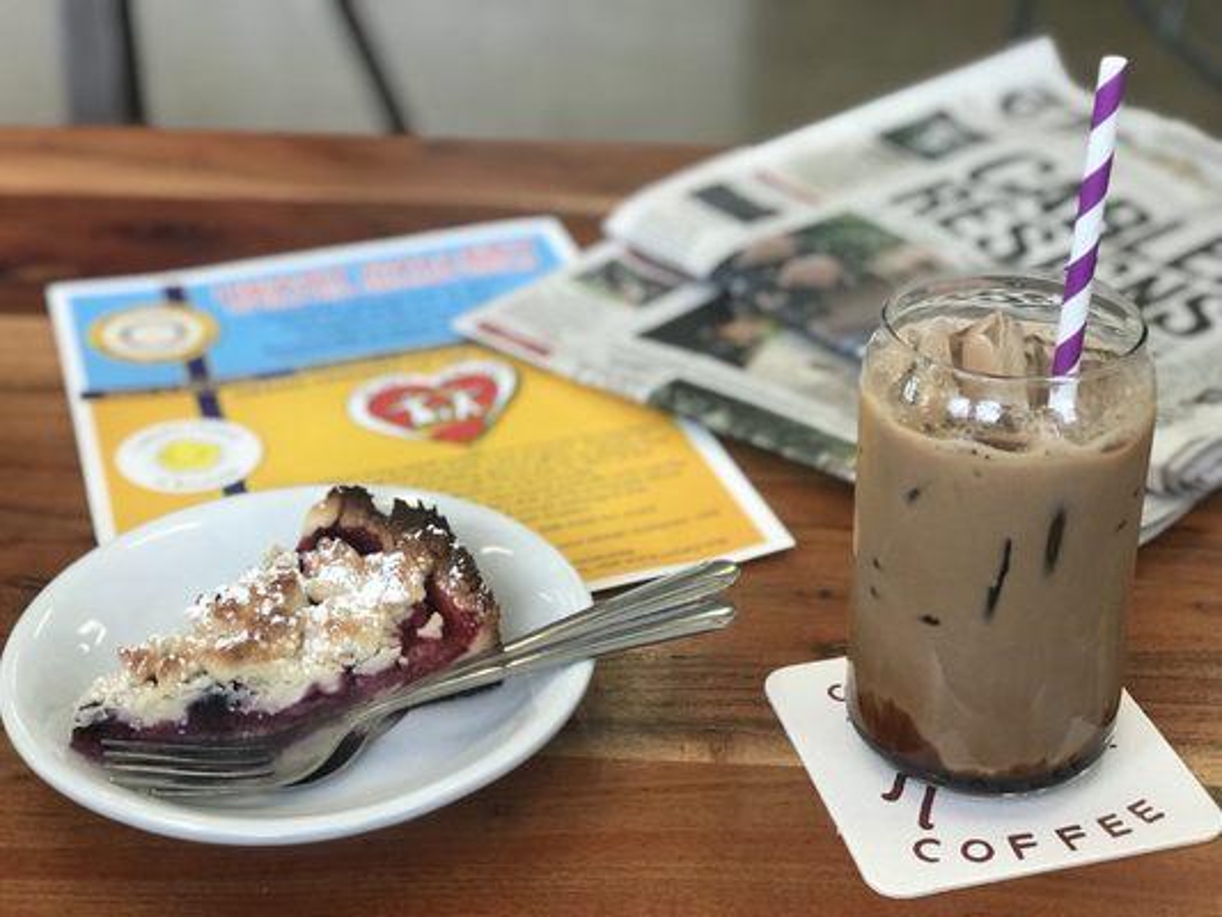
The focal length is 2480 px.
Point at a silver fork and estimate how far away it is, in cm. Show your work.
Position in the image: (379, 714)
Endpoints: (118, 782), (737, 576)
Span in the image = sqrt((737 - 118)^2 + (782 - 576)^2) = 652 px
Real span: about 17.4 cm
Distance = focal length * real span / span in the image = 2480 * 17.4 / 652 = 66.2 cm
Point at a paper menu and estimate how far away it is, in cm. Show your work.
Position in the image: (386, 400)
Endpoints: (56, 331), (778, 523)
Span in the image = sqrt((778 - 56)^2 + (523 - 331)^2) = 747 px
Real span: about 25.7 cm
Distance = focal length * real span / span in the image = 2480 * 25.7 / 747 = 85.3 cm
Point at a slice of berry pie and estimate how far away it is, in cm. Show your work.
Position in the image: (306, 633)
Endpoints: (72, 734), (471, 560)
Span in the image = sqrt((471 - 72)^2 + (734 - 560)^2) = 435 px
Real span: about 11.7 cm
Distance = focal length * real span / span in the image = 2480 * 11.7 / 435 = 66.7 cm
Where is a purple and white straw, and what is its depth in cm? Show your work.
Position in the image: (1090, 223)
Endpoints: (1062, 397), (1113, 58)
Span in the image = sqrt((1113 - 1062)^2 + (397 - 58)^2) = 343 px
Real span: about 8.3 cm
Distance = focal length * real span / span in the image = 2480 * 8.3 / 343 = 60.0 cm
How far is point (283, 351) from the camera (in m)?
0.894
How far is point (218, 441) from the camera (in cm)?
83.0
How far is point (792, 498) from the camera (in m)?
0.791
